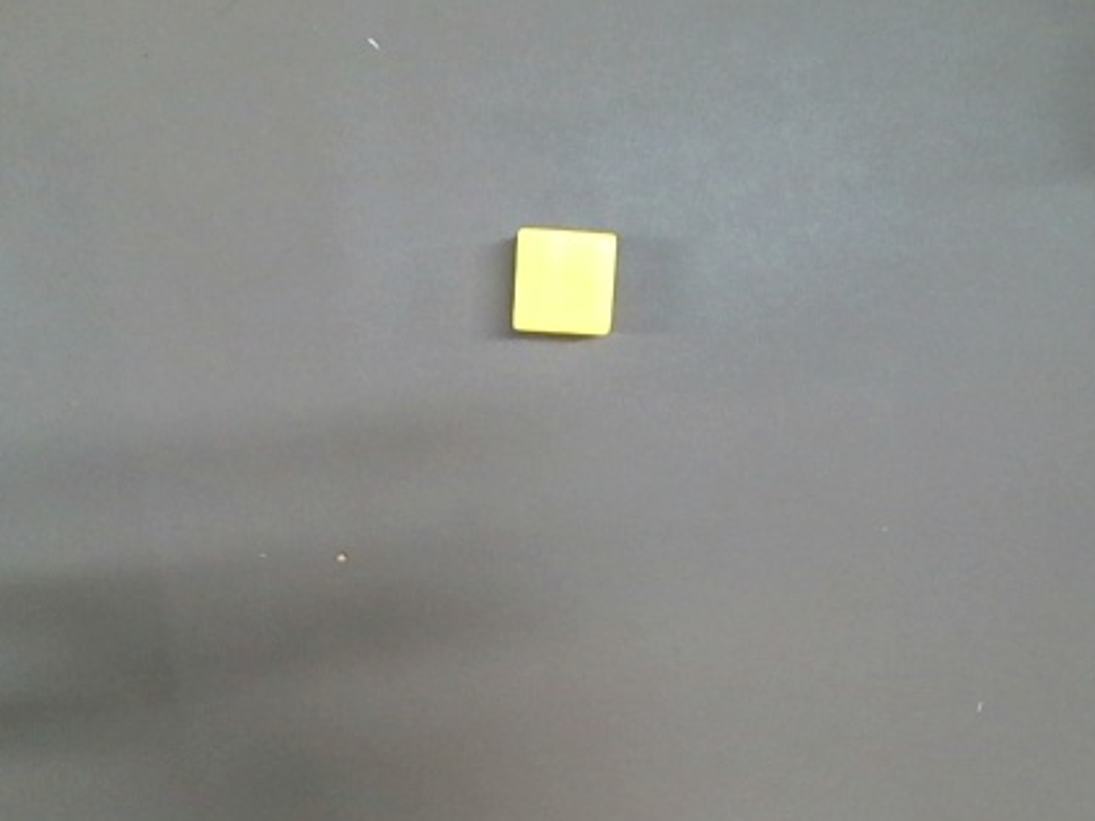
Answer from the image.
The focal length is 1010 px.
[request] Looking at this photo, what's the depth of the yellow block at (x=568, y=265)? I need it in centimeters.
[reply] It's roughly 50.2 centimeters from the lens.
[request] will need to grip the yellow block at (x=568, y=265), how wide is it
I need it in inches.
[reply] Close to 1.9 inches.
